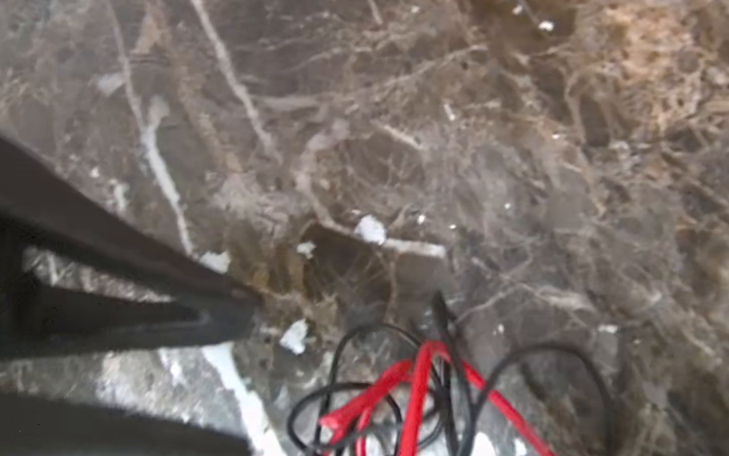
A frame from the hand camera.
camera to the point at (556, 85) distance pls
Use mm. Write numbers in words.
one hundred thirty-six millimetres
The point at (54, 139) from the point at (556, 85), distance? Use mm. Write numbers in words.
two hundred millimetres
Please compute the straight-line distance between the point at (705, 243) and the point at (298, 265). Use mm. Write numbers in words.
one hundred ten millimetres
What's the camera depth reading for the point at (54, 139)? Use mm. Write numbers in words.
two hundred thirty-one millimetres
